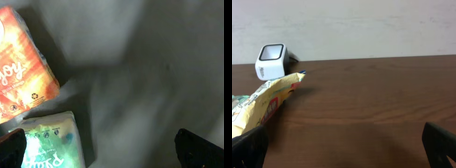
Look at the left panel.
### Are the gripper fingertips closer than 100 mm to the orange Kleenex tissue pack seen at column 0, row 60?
yep

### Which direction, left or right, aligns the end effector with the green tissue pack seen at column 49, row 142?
left

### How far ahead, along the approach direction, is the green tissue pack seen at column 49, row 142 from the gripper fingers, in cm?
2.0

